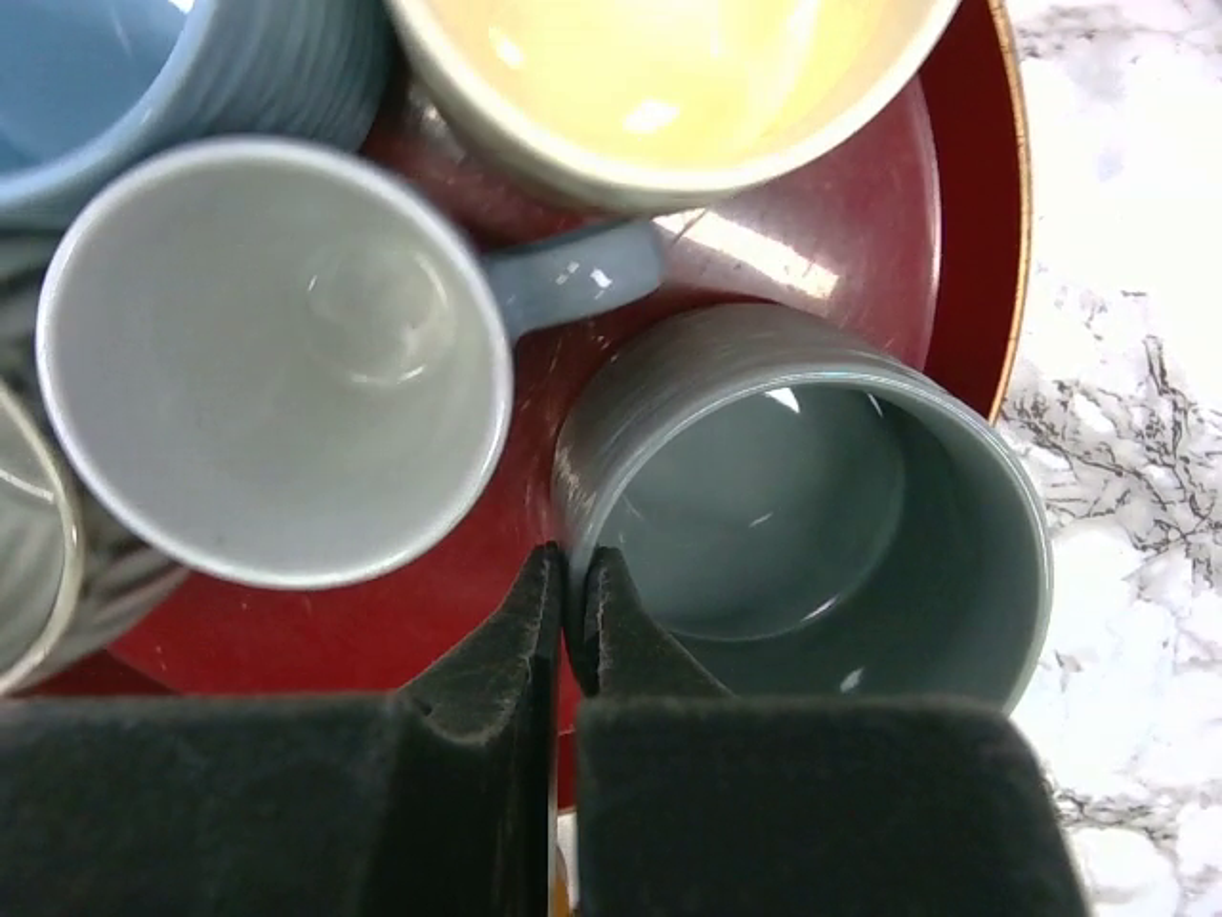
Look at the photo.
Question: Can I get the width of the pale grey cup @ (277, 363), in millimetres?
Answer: 67 millimeters

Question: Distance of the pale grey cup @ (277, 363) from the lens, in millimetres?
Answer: 130 millimeters

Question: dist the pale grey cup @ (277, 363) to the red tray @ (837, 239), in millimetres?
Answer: 146 millimeters

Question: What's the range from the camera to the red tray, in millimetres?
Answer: 203 millimeters

